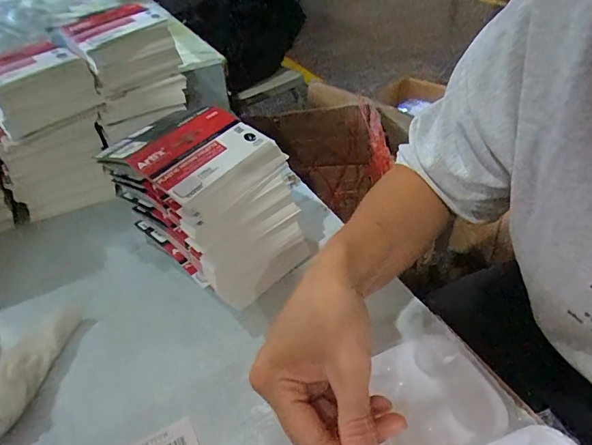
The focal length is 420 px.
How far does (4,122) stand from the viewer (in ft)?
1.377

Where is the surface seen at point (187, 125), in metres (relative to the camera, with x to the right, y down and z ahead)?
(-0.093, -0.083, 0.358)

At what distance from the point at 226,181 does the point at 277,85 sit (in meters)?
0.897

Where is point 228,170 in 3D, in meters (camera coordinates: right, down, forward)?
(-0.053, -0.041, 0.330)

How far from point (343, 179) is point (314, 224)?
58.5 cm

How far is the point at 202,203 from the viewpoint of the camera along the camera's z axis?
1.051ft

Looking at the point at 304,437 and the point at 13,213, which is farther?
the point at 13,213

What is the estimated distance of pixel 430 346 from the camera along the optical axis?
0.330m

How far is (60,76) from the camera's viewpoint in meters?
0.425

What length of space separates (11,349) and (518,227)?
0.428 metres

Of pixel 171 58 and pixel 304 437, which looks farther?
pixel 171 58

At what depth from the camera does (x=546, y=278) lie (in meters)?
0.302

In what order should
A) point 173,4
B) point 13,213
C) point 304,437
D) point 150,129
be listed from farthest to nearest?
point 173,4 > point 13,213 > point 150,129 > point 304,437

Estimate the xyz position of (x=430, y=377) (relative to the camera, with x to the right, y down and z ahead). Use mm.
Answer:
(100, 115, 310)

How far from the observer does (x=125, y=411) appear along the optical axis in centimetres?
33.2

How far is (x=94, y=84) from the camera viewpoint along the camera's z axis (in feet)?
1.522

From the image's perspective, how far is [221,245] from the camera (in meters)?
0.348

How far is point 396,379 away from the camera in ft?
1.022

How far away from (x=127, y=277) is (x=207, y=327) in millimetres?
113

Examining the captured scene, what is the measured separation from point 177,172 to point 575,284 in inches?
11.32

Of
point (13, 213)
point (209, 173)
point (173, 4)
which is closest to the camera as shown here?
point (209, 173)

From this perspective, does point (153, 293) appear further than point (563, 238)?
Yes

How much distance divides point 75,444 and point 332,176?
81.9 centimetres
